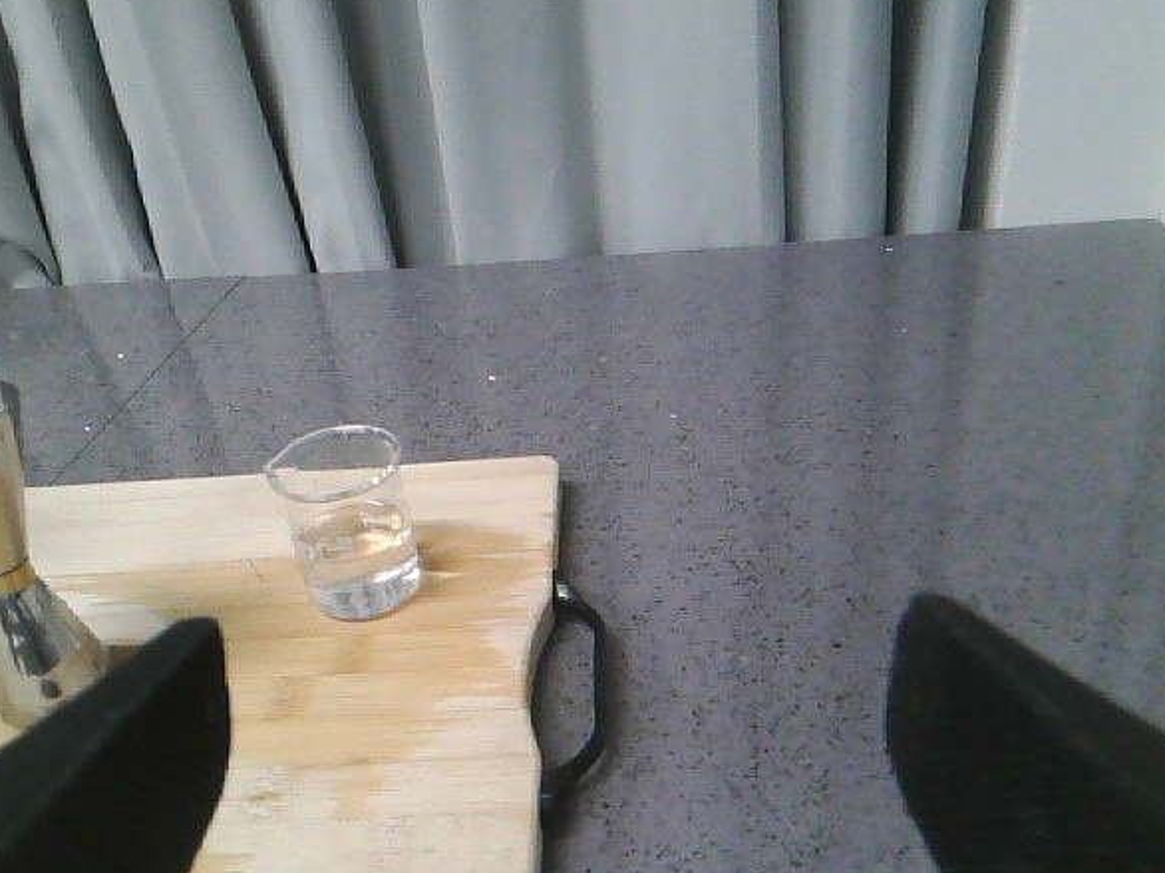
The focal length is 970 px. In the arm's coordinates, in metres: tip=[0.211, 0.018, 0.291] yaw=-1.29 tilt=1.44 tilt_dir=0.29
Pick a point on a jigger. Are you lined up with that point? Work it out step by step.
Jigger: at (4, 551)
Spot straight below the gripper: below the image
Error right in the image ~ -0.194 m
Error up in the image ~ 0.176 m
Image right, in the arm's axes = (cos(yaw), sin(yaw)) = (cos(-1.29), sin(-1.29)) = (0.277, -0.961)
Image up, in the arm's axes = (-sin(yaw), cos(yaw)) = (0.961, 0.277)
Move = error right * image right + error up * image up = -0.194 * (0.277, -0.961) + 0.176 * (0.961, 0.277) = (0.115, 0.235) m
Target = tip + move = (0.211, 0.018) + (0.115, 0.235) = (0.326, 0.253) m
Distance to move = sqrt(0.115**2 + 0.235**2) = 0.262 m
Lined up (within 0.02 m)? 0.262 >= 0.02, so no
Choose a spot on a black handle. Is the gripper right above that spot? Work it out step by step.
Black handle: at (579, 698)
Spot straight below the gripper: below the image
Error right in the image ~ -0.016 m
Error up in the image ~ 0.170 m
Image right, in the arm's axes = (cos(yaw), sin(yaw)) = (cos(-1.29), sin(-1.29)) = (0.277, -0.961)
Image up, in the arm's axes = (-sin(yaw), cos(yaw)) = (0.961, 0.277)
Move = error right * image right + error up * image up = -0.016 * (0.277, -0.961) + 0.170 * (0.961, 0.277) = (0.159, 0.062) m
Target = tip + move = (0.211, 0.018) + (0.159, 0.062) = (0.370, 0.080) m
Distance to move = sqrt(0.159**2 + 0.062**2) = 0.171 m
Lined up (within 0.02 m)? 0.171 >= 0.02, so no
